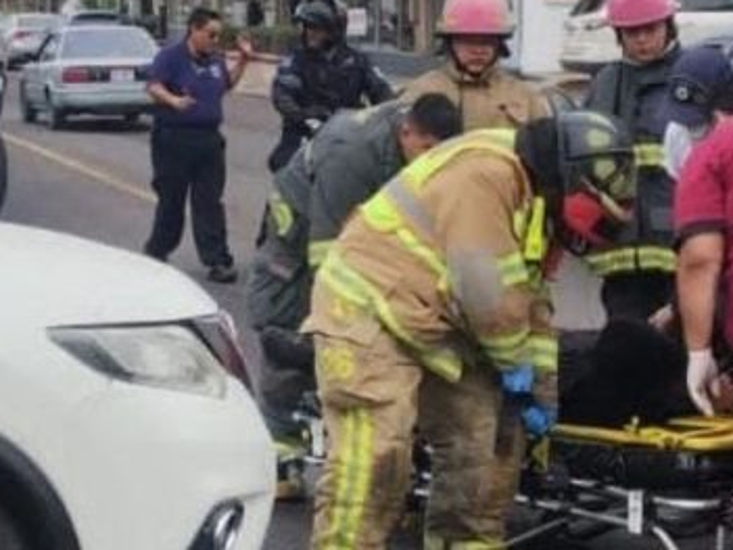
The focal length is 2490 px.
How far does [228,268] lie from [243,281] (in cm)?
12

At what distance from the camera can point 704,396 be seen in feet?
22.7

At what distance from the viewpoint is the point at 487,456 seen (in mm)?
7393

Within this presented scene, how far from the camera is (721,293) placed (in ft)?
23.5

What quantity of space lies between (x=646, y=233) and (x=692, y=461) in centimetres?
115

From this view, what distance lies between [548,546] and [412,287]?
1479mm

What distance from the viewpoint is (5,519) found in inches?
221

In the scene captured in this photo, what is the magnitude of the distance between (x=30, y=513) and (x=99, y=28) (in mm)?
29257

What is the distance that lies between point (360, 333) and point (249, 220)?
503 inches

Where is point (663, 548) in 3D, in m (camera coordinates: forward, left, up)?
(8.13, -0.97, -0.90)

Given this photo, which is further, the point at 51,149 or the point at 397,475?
the point at 51,149

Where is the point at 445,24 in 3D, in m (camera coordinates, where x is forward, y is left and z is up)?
(8.40, -0.27, 0.84)

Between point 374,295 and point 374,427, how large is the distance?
37cm

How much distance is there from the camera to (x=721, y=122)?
7143 millimetres

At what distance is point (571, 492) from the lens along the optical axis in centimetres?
751

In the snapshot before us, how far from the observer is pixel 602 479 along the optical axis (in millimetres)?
7336

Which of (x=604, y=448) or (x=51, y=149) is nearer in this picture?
(x=604, y=448)

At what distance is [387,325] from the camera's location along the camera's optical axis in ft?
23.2

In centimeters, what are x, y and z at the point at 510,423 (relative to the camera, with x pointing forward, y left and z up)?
(746, -43, -45)

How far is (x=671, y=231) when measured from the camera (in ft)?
26.3
